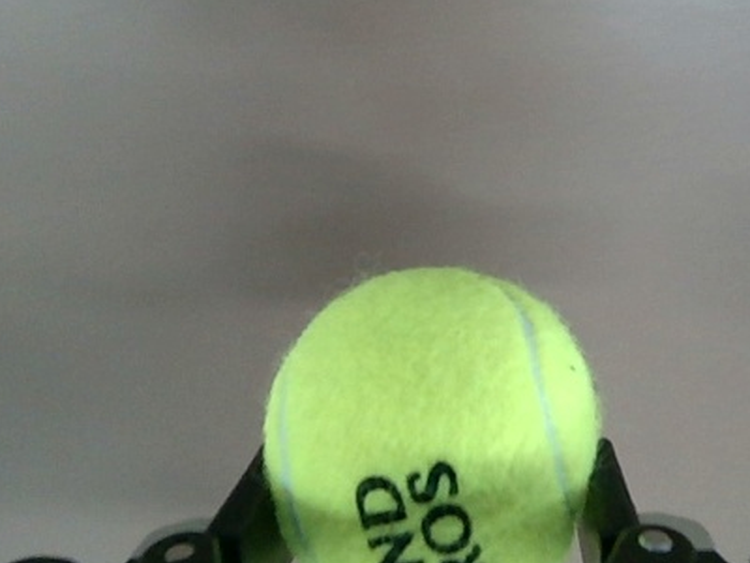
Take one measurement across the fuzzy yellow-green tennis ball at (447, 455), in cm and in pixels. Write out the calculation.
True span ~ 5.8 cm
Edge pixels: (269, 405), (583, 493)
Span in the image = sqrt((583 - 269)**2 + (493 - 405)**2) = 326 px
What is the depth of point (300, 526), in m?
0.124
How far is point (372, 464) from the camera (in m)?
0.115
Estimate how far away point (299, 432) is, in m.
0.122
